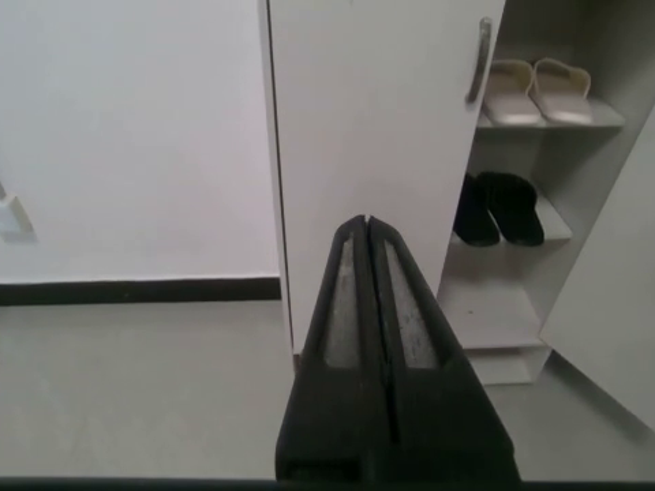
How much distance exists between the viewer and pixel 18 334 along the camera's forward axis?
0.95 metres

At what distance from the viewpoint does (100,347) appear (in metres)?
0.92

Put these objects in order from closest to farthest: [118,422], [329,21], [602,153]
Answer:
[329,21], [602,153], [118,422]

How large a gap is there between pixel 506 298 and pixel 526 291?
42 mm

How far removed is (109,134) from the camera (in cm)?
76.3

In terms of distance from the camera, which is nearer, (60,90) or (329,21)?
(329,21)

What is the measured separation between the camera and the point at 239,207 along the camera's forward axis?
0.87 metres

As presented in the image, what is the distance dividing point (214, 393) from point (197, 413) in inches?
1.92

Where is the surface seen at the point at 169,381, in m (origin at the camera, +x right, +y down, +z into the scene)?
(-0.307, 0.264, 0.864)

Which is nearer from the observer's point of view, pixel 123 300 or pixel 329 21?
pixel 329 21

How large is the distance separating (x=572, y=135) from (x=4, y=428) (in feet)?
3.60

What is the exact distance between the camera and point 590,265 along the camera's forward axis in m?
0.66

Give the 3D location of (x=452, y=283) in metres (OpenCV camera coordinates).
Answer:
(0.249, 0.076, 0.894)

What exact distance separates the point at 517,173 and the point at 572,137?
0.471ft

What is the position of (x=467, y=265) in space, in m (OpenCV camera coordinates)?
(0.290, 0.042, 0.930)

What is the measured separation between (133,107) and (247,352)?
50.6 cm

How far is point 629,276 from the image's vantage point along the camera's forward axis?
2.007 feet

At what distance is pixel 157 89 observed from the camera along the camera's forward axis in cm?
71.9

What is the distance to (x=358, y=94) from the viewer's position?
467mm

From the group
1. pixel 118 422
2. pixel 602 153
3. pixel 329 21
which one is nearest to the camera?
pixel 329 21

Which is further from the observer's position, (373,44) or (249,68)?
(249,68)

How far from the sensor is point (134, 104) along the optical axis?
73.4 centimetres

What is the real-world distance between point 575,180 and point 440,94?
361 millimetres
